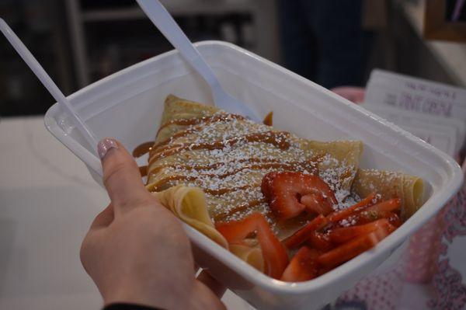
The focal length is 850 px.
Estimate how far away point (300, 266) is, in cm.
40.7
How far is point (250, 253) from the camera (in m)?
0.406
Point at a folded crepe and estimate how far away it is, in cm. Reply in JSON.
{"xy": [238, 165], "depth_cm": 48.0}
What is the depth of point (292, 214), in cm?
44.6
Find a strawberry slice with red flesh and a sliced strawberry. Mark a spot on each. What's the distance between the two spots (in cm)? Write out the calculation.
Strawberry slice with red flesh: pixel (263, 238), depth ≈ 42.1 cm
Sliced strawberry: pixel (294, 192), depth ≈ 45.4 cm
Gap across the image ≈ 2.8 cm
Depth gap = 45.4 − 42.1 = 3.3 cm
Straight-line distance = √(gap across the image² + depth gap²) = √(2.8² + 3.3²) = 4.3 cm
